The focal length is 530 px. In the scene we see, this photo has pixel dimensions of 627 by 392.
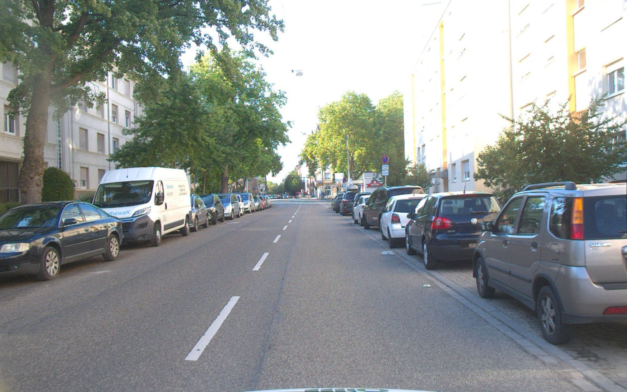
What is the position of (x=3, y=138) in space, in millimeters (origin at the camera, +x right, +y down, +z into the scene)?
(-18759, -3073, 31381)

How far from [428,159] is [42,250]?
45.6 metres

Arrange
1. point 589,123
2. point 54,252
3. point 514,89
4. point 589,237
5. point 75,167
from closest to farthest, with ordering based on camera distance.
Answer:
1. point 589,237
2. point 54,252
3. point 589,123
4. point 514,89
5. point 75,167

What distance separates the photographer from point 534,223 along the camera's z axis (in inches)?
243

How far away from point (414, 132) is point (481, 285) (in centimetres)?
5637

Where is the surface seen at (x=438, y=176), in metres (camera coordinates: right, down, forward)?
(10.13, -1.29, 44.56)

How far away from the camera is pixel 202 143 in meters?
37.1

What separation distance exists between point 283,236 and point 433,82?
33664mm

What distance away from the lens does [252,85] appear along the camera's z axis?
62.0 meters

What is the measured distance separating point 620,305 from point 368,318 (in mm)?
2727

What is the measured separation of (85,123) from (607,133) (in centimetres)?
3793

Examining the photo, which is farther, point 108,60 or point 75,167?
point 75,167

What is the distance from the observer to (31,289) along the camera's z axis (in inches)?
339

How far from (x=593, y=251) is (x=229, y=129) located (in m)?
45.7

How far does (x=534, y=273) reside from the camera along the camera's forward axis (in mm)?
5876

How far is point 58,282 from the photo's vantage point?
9.08m

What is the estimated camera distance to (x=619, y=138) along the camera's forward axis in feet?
60.6

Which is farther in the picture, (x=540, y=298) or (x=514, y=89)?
(x=514, y=89)

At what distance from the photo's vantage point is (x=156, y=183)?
16613mm

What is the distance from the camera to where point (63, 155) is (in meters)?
39.9

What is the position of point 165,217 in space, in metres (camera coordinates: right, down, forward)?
(-4.96, 0.77, 17.12)

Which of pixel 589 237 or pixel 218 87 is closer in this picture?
pixel 589 237

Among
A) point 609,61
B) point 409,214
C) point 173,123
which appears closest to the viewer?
point 409,214
